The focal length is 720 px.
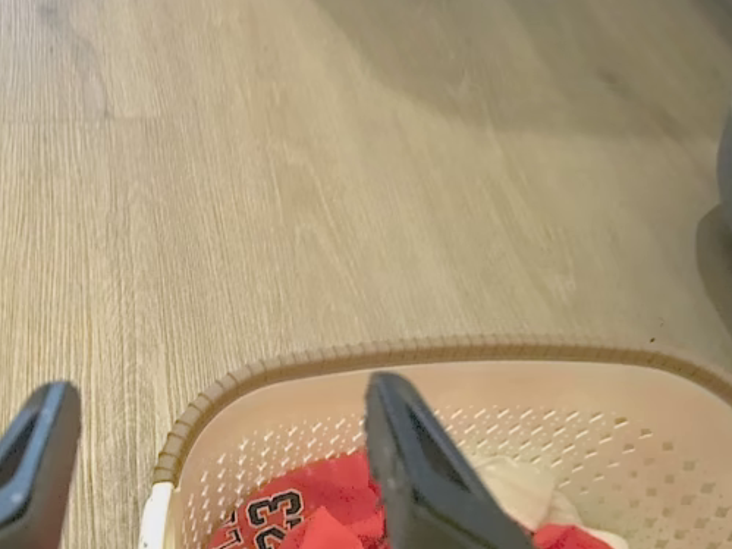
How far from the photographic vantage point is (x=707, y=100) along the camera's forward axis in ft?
2.620

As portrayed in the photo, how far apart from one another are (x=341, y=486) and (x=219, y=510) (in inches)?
2.67

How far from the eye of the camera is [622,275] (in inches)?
24.66

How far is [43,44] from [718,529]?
664 millimetres

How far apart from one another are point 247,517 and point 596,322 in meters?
0.331

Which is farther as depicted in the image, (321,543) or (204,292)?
(204,292)

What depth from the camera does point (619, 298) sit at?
0.611 m

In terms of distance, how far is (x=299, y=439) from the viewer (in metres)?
0.380

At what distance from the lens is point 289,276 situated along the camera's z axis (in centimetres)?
55.7

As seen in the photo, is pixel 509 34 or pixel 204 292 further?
pixel 509 34

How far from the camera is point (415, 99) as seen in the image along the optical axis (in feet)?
2.337

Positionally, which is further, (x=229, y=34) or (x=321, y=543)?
(x=229, y=34)

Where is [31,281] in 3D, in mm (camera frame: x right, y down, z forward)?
(-251, 3, 505)

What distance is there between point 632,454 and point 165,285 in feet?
1.084

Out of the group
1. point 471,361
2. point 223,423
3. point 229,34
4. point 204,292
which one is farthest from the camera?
point 229,34

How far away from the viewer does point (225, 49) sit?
70.7 centimetres

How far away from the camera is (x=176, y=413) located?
46.7 centimetres

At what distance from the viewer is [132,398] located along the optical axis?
18.37 inches

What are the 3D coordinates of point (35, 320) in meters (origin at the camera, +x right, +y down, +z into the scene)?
(-0.239, 0.032, 0.486)

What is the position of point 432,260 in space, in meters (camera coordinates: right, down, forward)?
(0.050, -0.012, 0.595)

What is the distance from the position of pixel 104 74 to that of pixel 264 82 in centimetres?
15.3

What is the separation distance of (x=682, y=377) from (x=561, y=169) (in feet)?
1.120

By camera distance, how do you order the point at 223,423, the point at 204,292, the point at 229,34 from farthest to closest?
the point at 229,34, the point at 204,292, the point at 223,423
